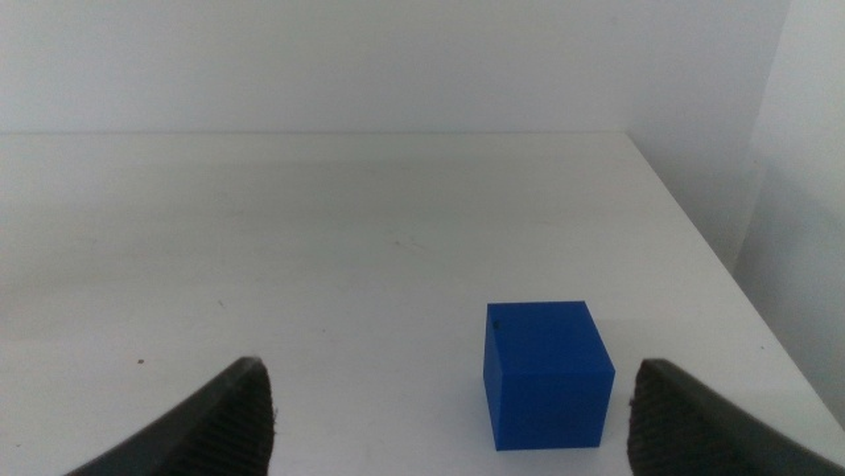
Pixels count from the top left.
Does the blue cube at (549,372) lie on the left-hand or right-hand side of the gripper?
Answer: right
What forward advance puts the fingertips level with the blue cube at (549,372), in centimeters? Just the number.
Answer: 12
